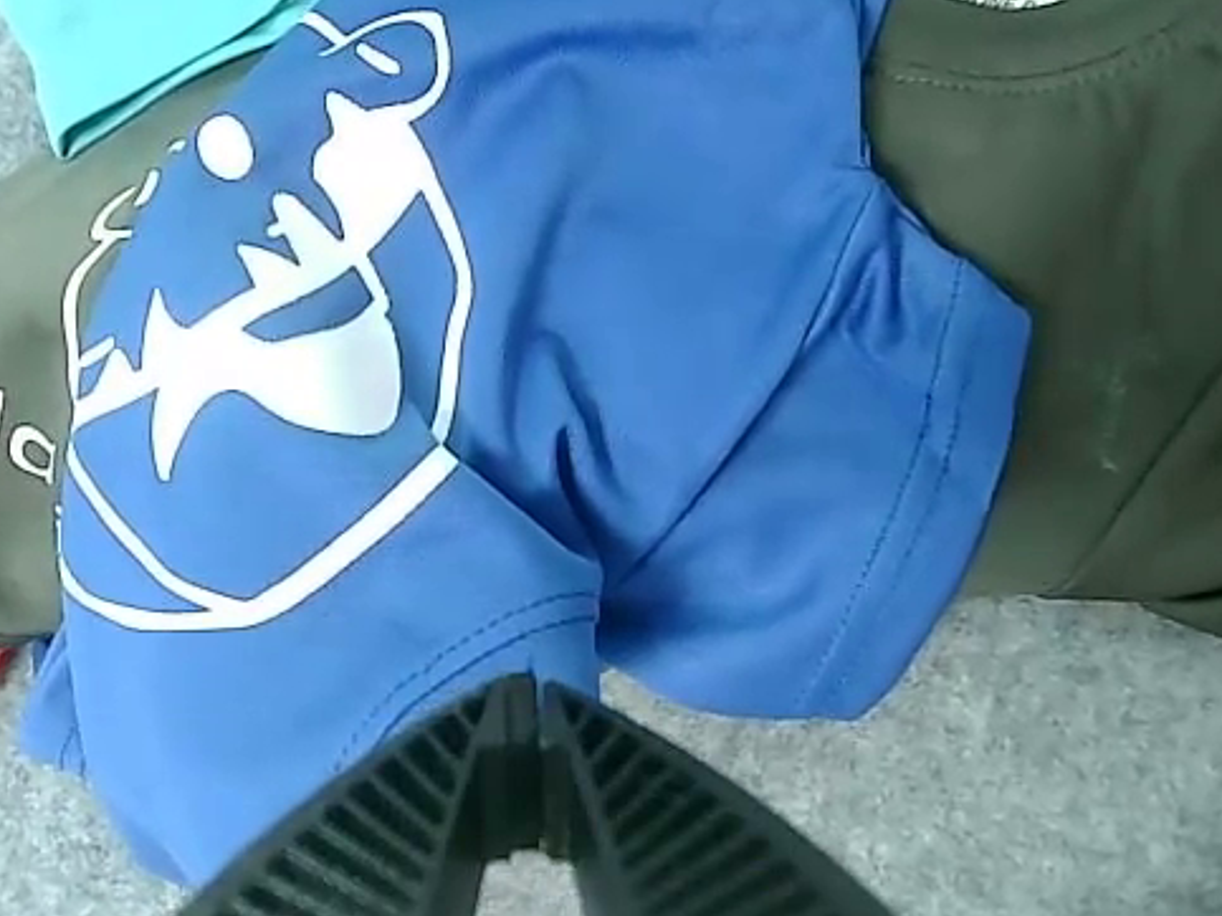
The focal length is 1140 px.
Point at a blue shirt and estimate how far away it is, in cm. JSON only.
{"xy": [524, 340], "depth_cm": 23.2}
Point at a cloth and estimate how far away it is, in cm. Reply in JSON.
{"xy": [1122, 137], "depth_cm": 23.8}
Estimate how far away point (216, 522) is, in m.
0.213
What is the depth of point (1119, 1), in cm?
24.1
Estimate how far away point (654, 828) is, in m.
0.105
